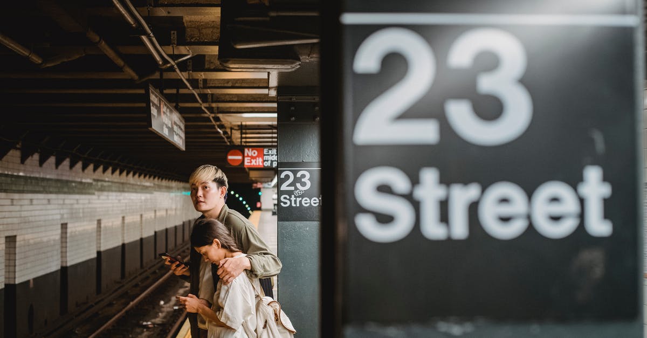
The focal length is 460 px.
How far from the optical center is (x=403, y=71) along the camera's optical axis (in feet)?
3.67

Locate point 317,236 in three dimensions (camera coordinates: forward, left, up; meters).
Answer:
(5.67, 0.07, -0.84)

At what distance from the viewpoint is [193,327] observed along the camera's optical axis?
3.09 metres

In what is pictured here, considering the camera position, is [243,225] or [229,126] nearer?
[243,225]

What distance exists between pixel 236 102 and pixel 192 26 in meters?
3.19

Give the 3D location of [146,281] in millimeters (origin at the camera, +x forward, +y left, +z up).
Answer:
(17531, 6759, -4293)

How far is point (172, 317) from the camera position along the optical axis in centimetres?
1204

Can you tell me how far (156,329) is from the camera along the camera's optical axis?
10953 millimetres

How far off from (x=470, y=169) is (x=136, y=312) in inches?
522

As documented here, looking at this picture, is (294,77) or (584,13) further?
(294,77)

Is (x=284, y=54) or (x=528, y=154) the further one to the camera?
(x=284, y=54)

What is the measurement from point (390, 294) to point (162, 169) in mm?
23388

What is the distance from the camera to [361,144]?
3.60ft

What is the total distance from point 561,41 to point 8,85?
24.5 ft

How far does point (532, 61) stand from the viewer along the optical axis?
113 centimetres

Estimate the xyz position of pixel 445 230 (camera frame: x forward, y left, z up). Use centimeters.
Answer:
(112, -30, -15)

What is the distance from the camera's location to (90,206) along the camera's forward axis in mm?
13977

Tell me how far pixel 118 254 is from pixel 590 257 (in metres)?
18.2

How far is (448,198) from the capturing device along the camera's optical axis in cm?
112

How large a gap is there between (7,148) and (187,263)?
7510 mm

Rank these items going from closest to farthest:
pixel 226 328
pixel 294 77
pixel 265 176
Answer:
pixel 226 328 → pixel 294 77 → pixel 265 176

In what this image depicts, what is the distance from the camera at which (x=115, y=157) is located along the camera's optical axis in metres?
15.9

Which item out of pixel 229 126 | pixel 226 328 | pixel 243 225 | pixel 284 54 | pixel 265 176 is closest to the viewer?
pixel 226 328
